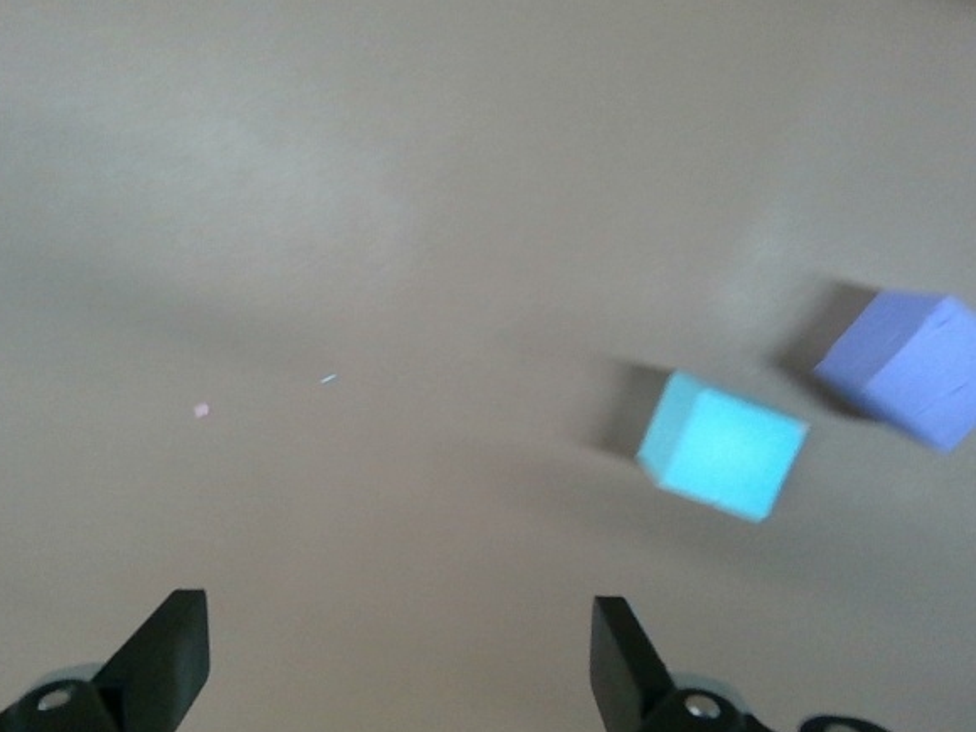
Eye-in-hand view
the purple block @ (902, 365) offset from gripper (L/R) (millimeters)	right by 256
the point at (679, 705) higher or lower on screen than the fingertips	lower
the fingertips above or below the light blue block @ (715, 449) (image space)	below
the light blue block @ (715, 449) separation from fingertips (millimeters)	254
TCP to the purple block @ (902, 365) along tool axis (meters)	0.19
